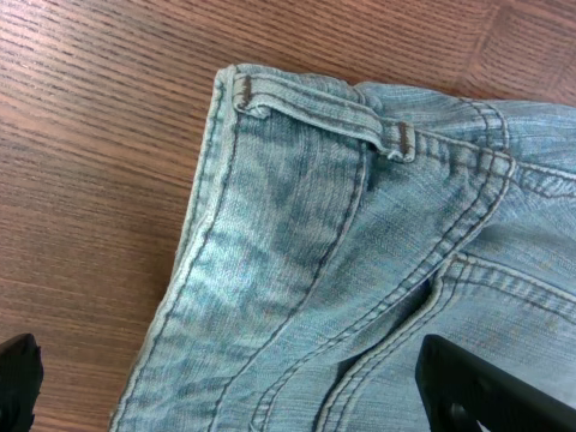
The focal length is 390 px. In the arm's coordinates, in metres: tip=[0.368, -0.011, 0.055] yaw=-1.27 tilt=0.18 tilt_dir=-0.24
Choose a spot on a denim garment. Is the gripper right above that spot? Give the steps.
Denim garment: pixel (401, 215)
Spot straight below the gripper: (220, 281)
Error right in the picture ≈ 0.063 m
Error up in the picture ≈ 0.021 m
Picture right, in the arm's axes = (cos(yaw), sin(yaw)) = (cos(-1.27), sin(-1.27)) = (0.296, -0.955)
Picture up, in the arm's axes = (-sin(yaw), cos(yaw)) = (0.955, 0.296)
Move = error right × picture right + error up × picture up = 0.063 × (0.296, -0.955) + 0.021 × (0.955, 0.296) = (0.039, -0.054) m
New position = tip + move = (0.368, -0.011) + (0.039, -0.054) = (0.407, -0.065) m
Distance to move = √(0.039² + (-0.054)²) = 0.067 m
Lined up (within 0.02 m)? 0.067 ≥ 0.02, so no
